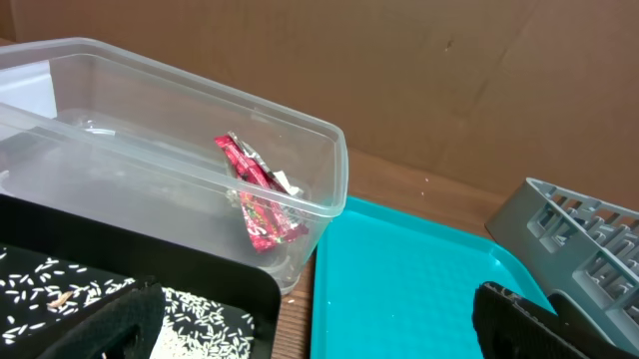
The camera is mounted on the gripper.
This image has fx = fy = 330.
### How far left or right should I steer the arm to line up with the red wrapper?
It comes to 1.5 in to the left.

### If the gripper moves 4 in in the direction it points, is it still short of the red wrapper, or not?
Yes

